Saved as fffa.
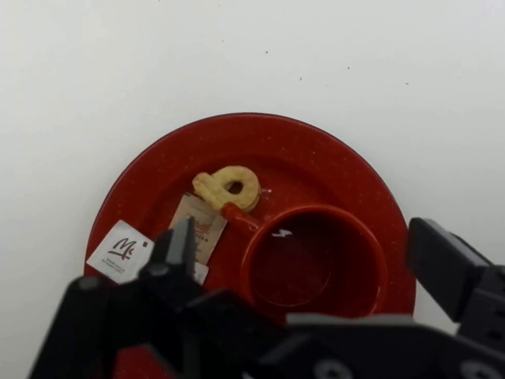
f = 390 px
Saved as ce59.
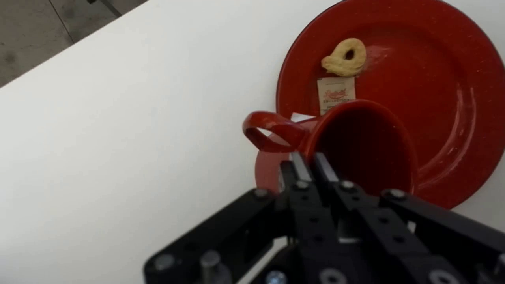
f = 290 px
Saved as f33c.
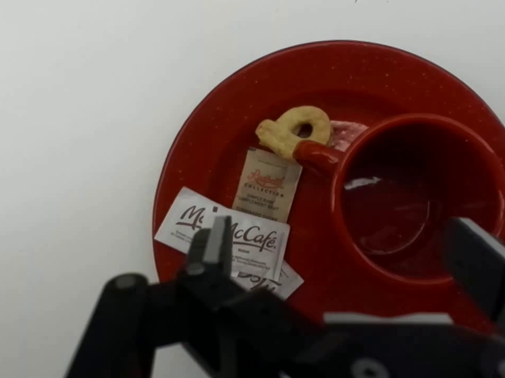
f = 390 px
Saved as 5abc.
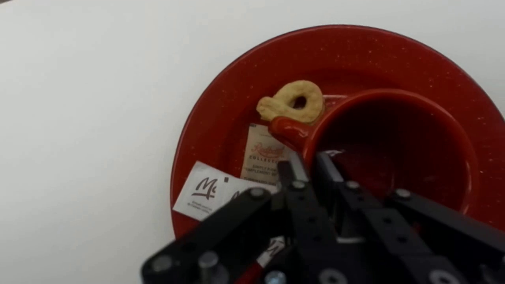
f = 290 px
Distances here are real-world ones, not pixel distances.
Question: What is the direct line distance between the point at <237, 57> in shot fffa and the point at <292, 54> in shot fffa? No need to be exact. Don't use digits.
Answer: five centimetres

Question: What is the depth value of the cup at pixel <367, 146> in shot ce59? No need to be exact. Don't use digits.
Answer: twenty-two centimetres

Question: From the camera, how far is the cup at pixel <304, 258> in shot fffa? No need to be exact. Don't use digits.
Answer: thirty-two centimetres

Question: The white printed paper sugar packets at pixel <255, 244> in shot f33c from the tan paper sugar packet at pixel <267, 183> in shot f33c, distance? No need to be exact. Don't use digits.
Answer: five centimetres

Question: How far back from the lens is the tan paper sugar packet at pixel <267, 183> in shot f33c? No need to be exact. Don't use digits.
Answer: twenty-eight centimetres

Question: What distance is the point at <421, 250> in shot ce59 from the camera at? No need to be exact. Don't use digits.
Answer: eight centimetres

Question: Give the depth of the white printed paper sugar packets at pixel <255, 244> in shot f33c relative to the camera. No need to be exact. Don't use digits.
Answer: twenty-seven centimetres

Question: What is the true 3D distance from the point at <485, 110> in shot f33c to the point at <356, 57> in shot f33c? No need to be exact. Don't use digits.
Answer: nine centimetres

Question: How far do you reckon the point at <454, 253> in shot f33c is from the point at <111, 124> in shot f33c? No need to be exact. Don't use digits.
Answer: twenty-five centimetres

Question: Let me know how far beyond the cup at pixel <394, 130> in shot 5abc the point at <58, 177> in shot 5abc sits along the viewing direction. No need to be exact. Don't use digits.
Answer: five centimetres

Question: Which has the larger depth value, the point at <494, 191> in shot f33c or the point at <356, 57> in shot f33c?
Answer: the point at <356, 57> in shot f33c

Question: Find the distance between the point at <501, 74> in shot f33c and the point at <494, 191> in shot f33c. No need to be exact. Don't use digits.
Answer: fourteen centimetres

